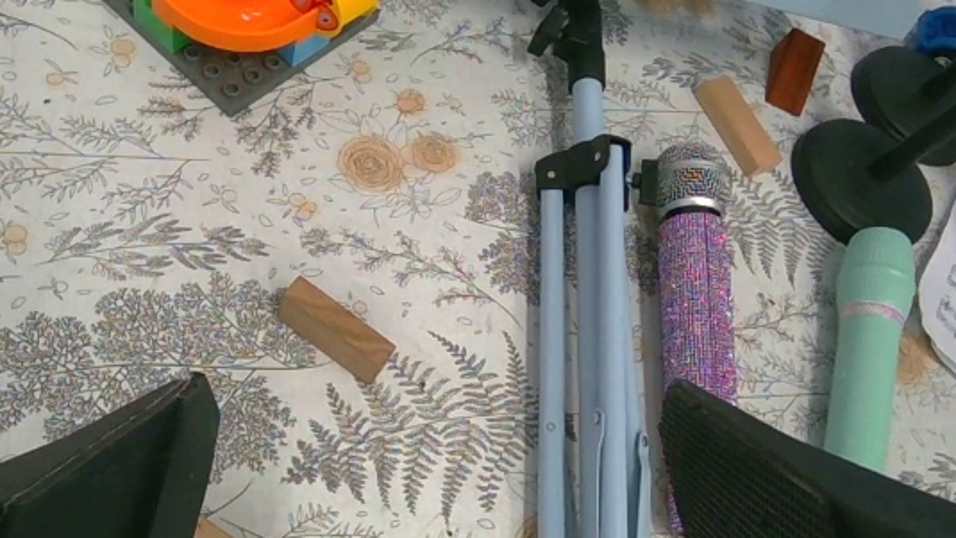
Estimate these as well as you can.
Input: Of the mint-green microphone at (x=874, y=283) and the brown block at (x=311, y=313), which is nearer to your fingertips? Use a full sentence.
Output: Between the mint-green microphone at (x=874, y=283) and the brown block at (x=311, y=313), the closer to the fingers is the brown block.
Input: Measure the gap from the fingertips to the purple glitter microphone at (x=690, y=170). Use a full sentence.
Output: From the end effector fingertips to the purple glitter microphone at (x=690, y=170) it is 35.9 centimetres.
